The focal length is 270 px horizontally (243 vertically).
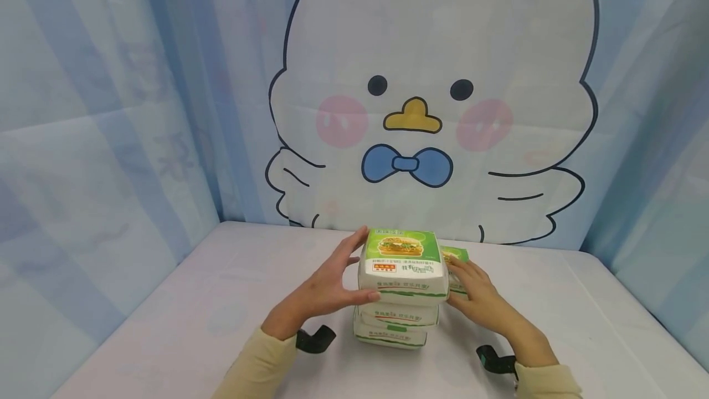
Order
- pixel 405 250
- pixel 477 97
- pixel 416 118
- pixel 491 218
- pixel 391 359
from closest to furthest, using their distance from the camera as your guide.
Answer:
pixel 405 250 < pixel 391 359 < pixel 477 97 < pixel 416 118 < pixel 491 218

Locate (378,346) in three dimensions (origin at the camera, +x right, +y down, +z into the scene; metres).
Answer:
(0.045, 0.277, 0.464)

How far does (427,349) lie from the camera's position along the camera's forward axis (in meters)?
0.46

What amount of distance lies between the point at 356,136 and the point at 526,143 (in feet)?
1.17

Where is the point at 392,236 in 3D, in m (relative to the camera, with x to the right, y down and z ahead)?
(0.062, 0.058, 0.410)

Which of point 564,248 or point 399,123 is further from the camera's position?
point 564,248

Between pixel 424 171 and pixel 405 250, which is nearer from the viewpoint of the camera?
pixel 405 250

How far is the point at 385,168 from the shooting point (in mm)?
639

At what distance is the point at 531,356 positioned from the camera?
347 mm

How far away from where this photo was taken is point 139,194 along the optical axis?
501 mm

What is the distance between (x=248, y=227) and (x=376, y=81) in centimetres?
52.8

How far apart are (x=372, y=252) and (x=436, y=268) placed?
9.0cm

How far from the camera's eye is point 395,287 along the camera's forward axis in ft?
1.16

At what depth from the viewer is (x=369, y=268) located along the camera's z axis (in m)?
0.36

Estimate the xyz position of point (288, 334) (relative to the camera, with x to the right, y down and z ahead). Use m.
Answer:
(-0.083, 0.190, 0.349)

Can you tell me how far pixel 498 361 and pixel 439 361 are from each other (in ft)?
0.31

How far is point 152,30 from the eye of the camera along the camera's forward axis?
49.2cm

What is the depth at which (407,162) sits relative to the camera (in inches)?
25.03

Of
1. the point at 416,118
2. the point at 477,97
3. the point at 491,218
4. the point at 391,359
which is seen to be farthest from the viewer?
the point at 491,218

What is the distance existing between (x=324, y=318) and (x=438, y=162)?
0.43m

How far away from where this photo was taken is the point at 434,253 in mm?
376

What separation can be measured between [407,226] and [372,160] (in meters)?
0.23
